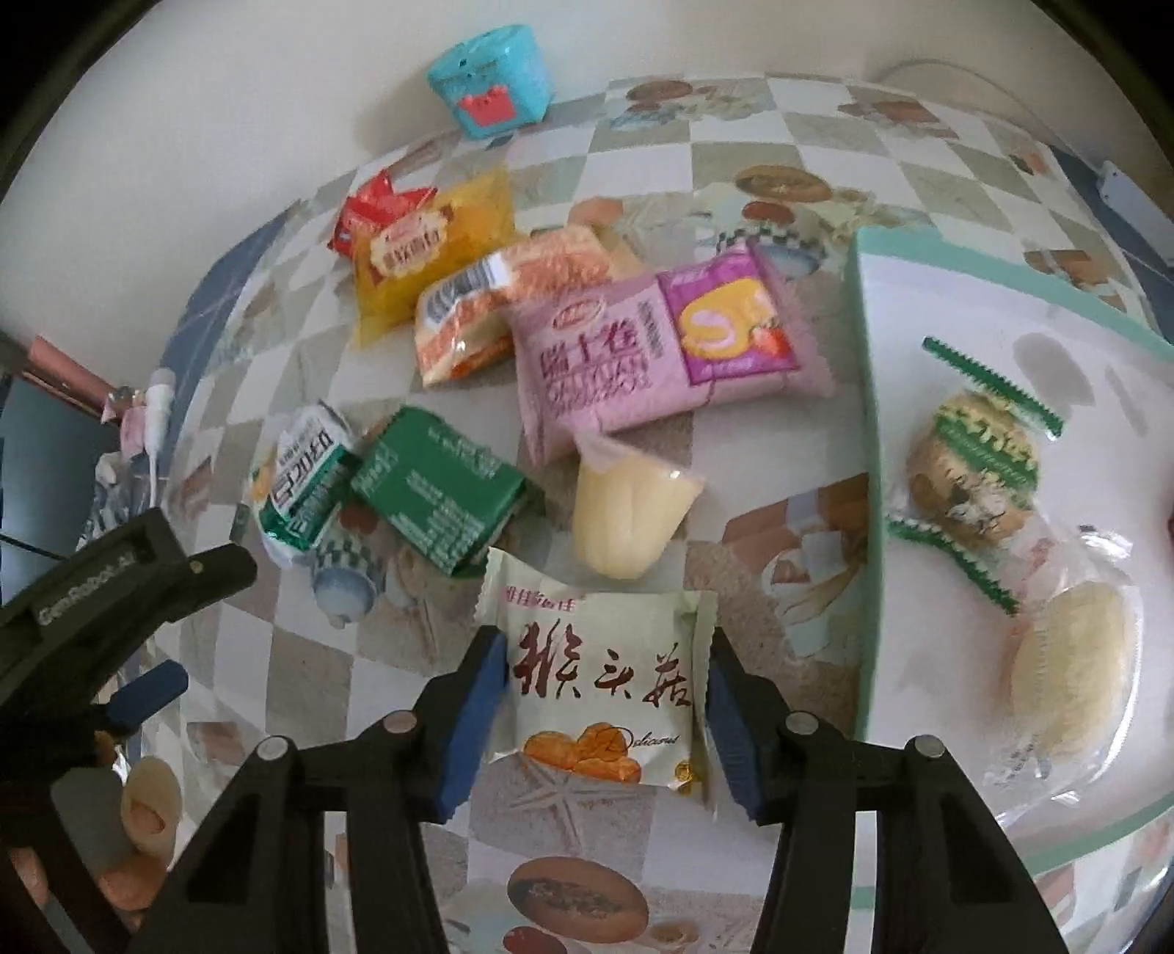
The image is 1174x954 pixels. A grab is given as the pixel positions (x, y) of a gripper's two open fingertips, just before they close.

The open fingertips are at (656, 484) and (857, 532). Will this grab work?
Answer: No

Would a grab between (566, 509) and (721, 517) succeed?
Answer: Yes

